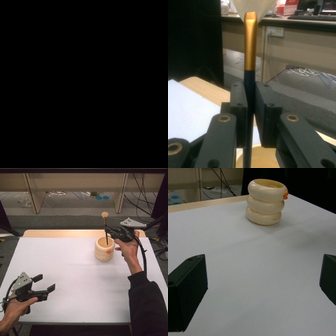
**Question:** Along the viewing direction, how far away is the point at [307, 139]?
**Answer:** 0.06 metres

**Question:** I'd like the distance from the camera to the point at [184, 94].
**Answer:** 0.49 metres

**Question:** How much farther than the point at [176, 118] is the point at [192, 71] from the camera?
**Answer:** 0.94 metres

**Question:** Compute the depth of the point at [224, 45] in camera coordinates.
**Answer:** 2.01 metres

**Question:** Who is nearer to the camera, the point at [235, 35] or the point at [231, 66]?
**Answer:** The point at [235, 35]

